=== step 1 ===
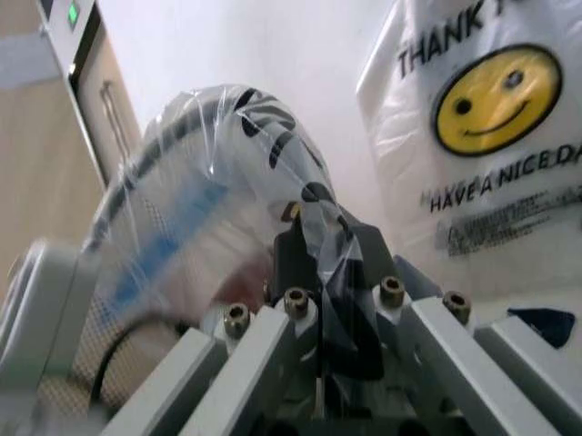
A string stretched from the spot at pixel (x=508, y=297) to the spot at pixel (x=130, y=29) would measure ninety-three centimetres.
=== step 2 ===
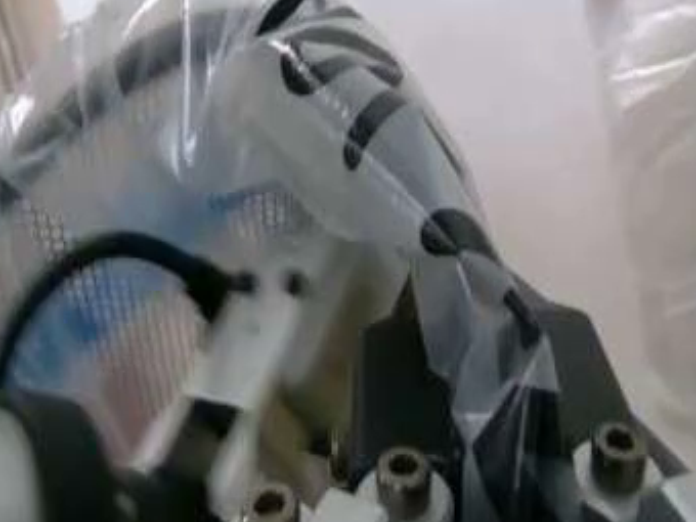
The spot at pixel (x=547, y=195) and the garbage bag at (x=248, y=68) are thirty-nine centimetres apart.
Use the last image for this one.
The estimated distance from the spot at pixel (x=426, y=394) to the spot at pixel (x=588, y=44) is forty centimetres.
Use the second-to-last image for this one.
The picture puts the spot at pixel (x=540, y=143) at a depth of thirty-three centimetres.
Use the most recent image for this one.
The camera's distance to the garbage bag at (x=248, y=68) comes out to fourteen centimetres.
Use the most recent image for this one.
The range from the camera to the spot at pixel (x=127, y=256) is seventeen centimetres.
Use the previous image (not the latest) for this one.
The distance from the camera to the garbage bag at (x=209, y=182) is fifteen centimetres.
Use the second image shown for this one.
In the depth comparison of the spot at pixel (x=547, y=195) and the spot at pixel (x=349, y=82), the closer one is the spot at pixel (x=349, y=82).
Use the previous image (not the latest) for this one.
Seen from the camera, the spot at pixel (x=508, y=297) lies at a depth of thirty-nine centimetres.
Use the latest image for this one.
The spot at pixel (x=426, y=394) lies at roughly eleven centimetres from the camera.
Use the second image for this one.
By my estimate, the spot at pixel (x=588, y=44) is forty-five centimetres from the camera.
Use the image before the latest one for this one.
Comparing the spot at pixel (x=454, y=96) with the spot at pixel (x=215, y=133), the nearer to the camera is the spot at pixel (x=215, y=133).
